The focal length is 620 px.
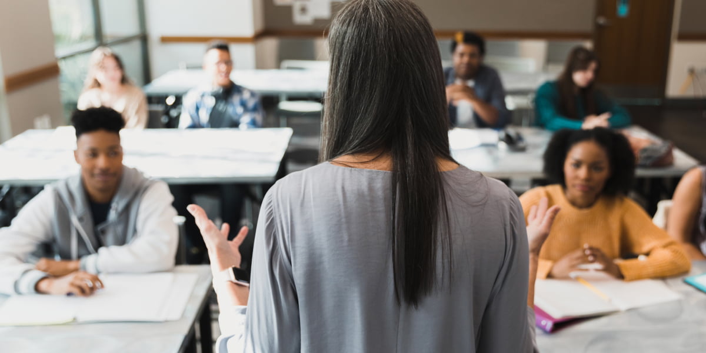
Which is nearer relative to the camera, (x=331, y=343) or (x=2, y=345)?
(x=331, y=343)

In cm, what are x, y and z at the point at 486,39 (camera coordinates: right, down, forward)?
(166, -170, 767)

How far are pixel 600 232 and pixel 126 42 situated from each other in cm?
563

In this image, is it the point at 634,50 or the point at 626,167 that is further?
the point at 634,50

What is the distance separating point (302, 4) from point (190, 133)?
443 centimetres

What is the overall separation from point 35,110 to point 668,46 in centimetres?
692

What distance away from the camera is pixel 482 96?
380cm

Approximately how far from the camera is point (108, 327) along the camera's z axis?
1.54 m

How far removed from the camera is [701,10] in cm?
729

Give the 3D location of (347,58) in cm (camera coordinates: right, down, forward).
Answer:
(-1, -16, 85)

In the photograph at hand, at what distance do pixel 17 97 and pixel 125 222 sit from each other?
2588mm

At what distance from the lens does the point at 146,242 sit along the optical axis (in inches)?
74.2

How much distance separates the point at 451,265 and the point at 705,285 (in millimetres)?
1322

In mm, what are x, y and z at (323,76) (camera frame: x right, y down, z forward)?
(-264, -906, 5625)

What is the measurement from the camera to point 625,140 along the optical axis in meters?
2.15

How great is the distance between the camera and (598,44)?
25.0ft

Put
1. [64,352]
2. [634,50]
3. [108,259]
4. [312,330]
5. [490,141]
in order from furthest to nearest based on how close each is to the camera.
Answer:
[634,50] > [490,141] > [108,259] > [64,352] > [312,330]

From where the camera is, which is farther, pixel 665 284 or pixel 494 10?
pixel 494 10

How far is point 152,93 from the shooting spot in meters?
4.98

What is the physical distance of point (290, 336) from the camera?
904 millimetres

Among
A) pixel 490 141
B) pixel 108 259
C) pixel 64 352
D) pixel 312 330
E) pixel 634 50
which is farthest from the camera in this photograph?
pixel 634 50

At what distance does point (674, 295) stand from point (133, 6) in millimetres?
6325

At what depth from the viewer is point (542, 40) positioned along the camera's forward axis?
7555 mm
